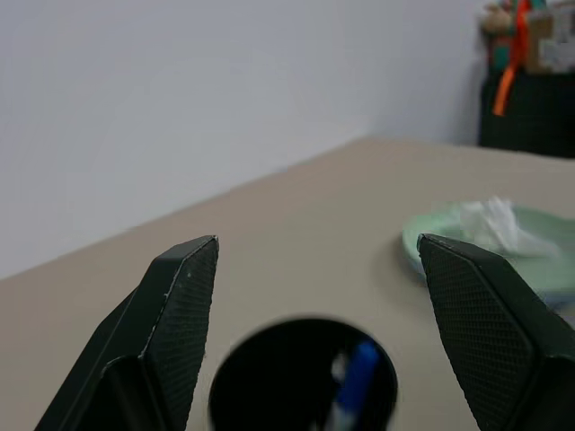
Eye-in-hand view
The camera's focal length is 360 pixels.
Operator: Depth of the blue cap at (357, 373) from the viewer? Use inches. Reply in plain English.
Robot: The blue cap at (357, 373) sits 7.6 in from the camera.
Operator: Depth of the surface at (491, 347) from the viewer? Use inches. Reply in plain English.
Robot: The surface at (491, 347) sits 2.7 in from the camera.
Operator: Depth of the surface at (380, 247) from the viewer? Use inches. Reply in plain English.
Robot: The surface at (380, 247) sits 17.0 in from the camera.
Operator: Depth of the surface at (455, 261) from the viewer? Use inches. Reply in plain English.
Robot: The surface at (455, 261) sits 3.2 in from the camera.
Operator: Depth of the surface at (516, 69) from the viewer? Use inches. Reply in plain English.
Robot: The surface at (516, 69) sits 36.6 in from the camera.
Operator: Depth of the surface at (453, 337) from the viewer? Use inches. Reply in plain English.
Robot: The surface at (453, 337) sits 3.3 in from the camera.
